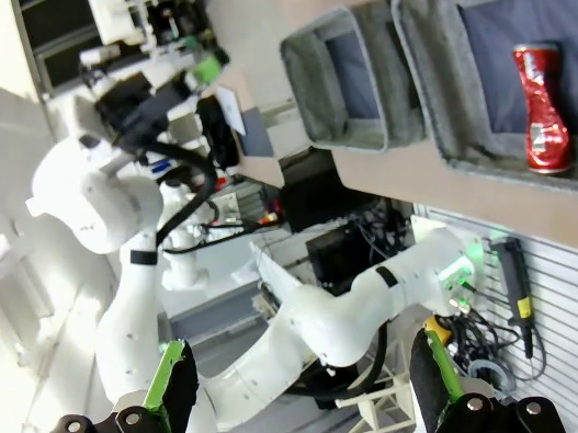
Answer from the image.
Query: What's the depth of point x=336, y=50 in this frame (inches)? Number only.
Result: 27.9
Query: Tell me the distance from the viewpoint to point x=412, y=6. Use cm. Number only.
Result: 41.1
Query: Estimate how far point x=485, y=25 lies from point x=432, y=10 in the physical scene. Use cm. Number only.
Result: 7.0
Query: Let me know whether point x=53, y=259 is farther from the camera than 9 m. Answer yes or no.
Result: no
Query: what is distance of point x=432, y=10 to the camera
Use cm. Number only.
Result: 42.4
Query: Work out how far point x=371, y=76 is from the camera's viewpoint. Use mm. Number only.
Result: 510
